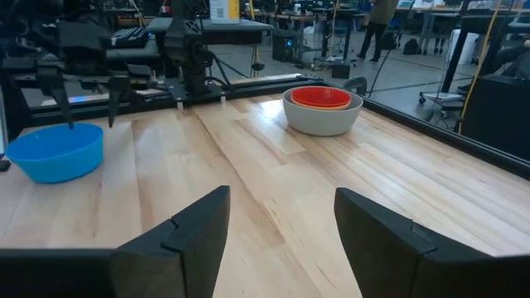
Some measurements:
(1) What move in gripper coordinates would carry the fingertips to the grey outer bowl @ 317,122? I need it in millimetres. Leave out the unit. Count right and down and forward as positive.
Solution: 90, 71, 390
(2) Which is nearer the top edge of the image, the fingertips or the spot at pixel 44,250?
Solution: The fingertips
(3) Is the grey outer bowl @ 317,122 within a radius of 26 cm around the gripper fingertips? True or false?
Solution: False
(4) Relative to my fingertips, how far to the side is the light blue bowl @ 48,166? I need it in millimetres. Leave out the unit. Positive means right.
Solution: -296
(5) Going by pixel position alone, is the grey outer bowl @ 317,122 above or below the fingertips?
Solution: Above
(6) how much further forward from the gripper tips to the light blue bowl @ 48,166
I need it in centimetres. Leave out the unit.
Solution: 22.9
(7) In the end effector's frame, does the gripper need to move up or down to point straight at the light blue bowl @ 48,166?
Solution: down
